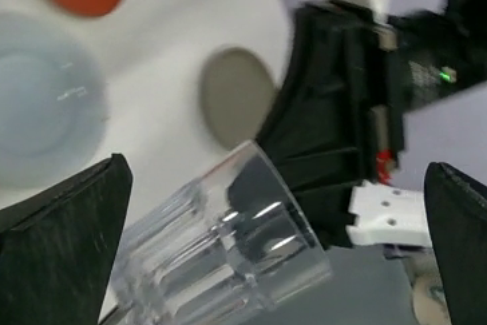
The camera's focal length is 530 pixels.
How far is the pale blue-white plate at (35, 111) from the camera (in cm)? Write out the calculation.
Actual span: about 15.0 cm
Edge pixels: (20, 187), (52, 27)
Apparent span = sqrt((52 - 20)^2 + (187 - 27)^2) = 163 px
Distance = focal length * actual span / apparent span = 530 * 15.0 / 163 = 48.8 cm
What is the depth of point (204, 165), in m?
0.624
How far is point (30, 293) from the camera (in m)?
0.095
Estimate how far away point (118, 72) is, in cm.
54.6
